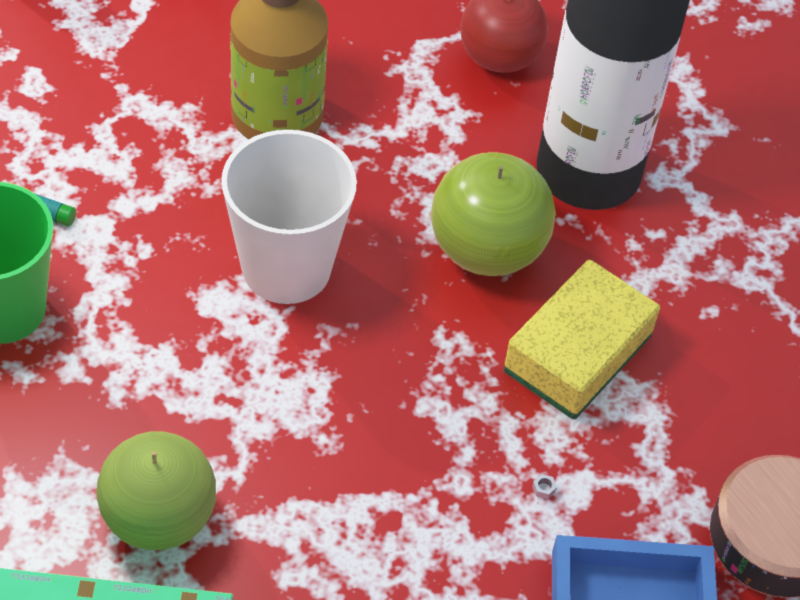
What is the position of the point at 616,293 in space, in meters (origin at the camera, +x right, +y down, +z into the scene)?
(0.142, -0.004, 1.229)

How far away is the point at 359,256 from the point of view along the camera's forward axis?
127.8 centimetres

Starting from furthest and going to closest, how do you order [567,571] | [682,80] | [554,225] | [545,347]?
[682,80] > [554,225] > [545,347] > [567,571]

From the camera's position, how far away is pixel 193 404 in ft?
3.933

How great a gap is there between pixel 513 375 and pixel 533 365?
27mm

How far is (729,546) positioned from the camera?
1135 millimetres

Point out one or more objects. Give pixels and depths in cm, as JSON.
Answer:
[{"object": "nut", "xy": [547, 481], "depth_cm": 117.9}]

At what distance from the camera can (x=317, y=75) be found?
1290 mm

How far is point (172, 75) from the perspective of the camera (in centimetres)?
136.3

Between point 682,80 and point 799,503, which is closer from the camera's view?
point 799,503

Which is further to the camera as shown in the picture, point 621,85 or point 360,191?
point 360,191

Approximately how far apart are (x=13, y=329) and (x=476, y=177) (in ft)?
1.032

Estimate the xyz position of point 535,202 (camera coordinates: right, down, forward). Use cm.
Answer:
(8.9, -6.4, 122.7)

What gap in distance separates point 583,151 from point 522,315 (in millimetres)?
119

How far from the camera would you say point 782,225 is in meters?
1.319

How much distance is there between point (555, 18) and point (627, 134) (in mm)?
201

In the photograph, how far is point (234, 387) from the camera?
1208mm

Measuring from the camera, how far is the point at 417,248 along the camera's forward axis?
50.59 inches
